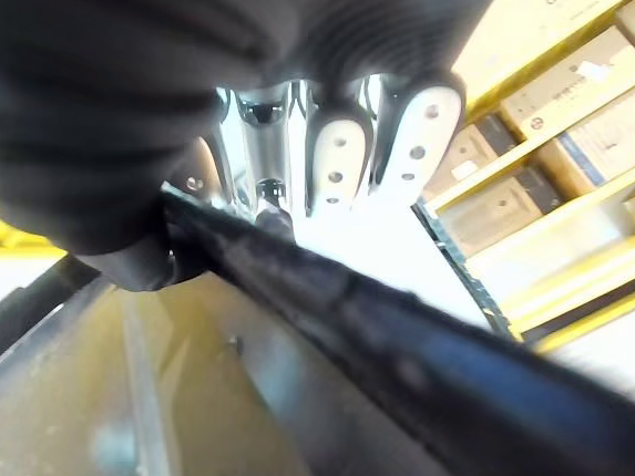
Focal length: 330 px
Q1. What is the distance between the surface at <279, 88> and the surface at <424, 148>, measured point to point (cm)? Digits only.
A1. 4.2

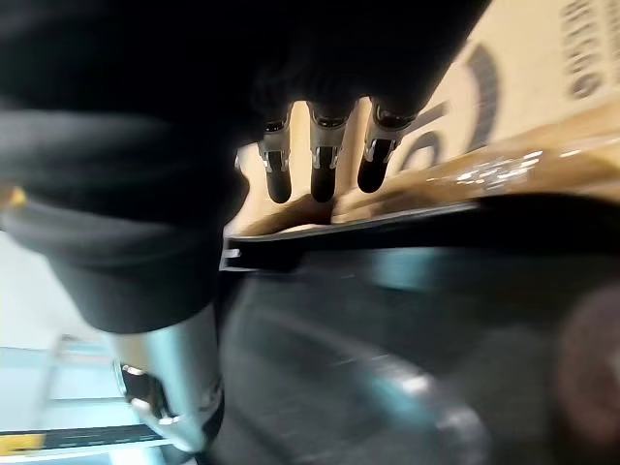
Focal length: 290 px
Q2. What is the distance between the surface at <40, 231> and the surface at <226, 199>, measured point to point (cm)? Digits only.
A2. 3.8

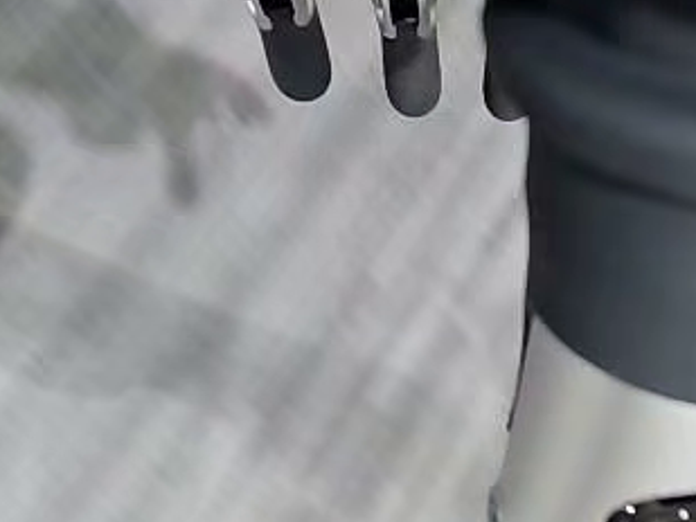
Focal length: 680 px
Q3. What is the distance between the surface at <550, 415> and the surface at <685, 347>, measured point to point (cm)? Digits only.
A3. 2.9

